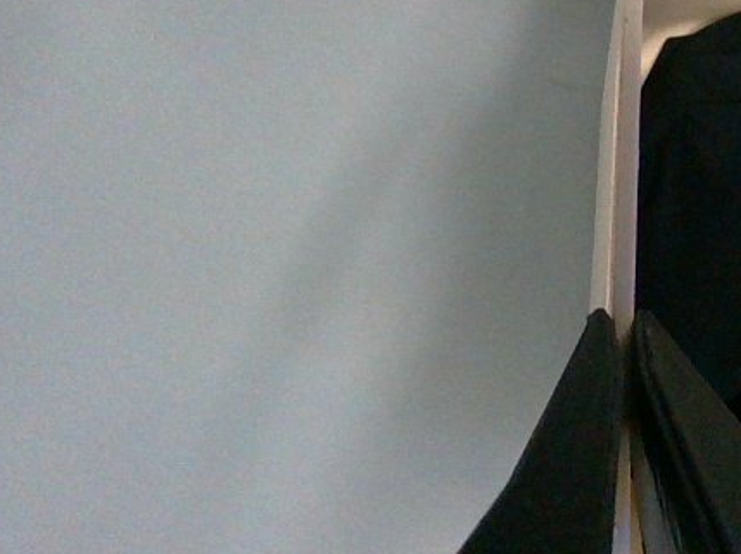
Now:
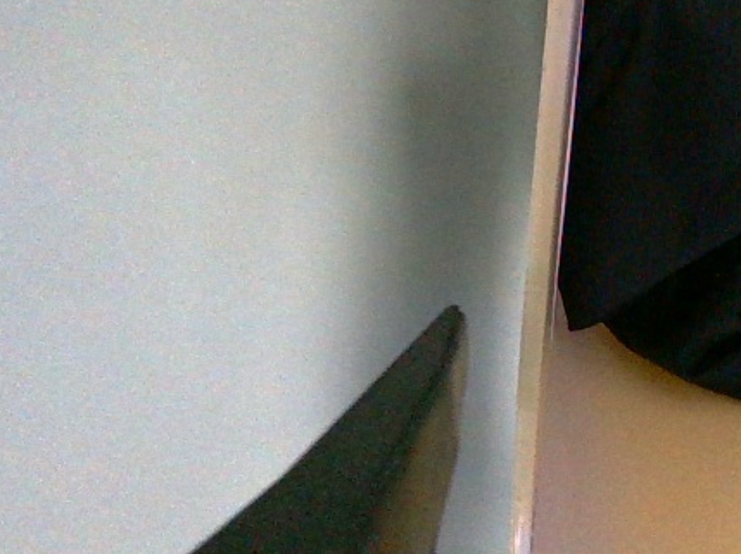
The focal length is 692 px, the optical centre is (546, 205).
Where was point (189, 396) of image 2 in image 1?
out of view
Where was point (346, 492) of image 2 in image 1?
on the gripper
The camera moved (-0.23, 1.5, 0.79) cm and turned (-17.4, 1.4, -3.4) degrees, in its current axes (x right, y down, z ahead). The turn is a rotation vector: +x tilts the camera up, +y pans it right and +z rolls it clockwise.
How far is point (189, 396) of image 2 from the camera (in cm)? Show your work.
In image 1: out of view, so can't triangulate
Estimated depth ~ 30.3 cm
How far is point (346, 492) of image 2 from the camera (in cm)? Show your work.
In image 1: it moves with the camera, so can't triangulate
Estimated depth ~ 6.7 cm
